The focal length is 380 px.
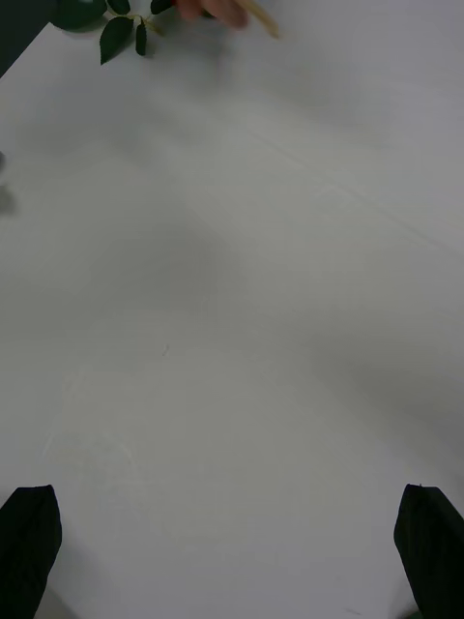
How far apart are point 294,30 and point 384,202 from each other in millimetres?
213

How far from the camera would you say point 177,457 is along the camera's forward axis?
326 mm

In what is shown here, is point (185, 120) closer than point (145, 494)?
No

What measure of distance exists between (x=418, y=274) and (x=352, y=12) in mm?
288

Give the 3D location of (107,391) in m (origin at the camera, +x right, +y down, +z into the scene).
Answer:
(-0.111, 0.074, 0.343)

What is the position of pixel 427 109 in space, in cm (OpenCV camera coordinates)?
(19.1, -19.3, 36.3)

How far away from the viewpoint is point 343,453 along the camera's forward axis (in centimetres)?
31.4

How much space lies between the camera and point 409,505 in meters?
0.096

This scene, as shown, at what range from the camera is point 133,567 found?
12.34 inches

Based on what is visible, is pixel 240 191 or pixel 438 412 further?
pixel 240 191

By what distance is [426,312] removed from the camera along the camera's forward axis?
0.328 m

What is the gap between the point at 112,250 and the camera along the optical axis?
367 millimetres

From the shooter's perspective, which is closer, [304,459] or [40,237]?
[304,459]

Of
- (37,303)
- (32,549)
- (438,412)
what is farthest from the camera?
(37,303)

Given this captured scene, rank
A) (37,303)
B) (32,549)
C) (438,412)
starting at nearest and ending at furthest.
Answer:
(32,549) < (438,412) < (37,303)

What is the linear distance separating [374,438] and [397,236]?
0.588ft

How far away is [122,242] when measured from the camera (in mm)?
368

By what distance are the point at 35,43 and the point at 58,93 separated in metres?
0.075

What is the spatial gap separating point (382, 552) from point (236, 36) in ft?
1.667

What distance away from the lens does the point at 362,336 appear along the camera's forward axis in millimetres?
330

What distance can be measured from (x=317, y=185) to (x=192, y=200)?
120 millimetres

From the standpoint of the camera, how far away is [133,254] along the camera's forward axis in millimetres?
364

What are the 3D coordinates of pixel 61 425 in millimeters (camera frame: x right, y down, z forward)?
(-152, 105, 341)
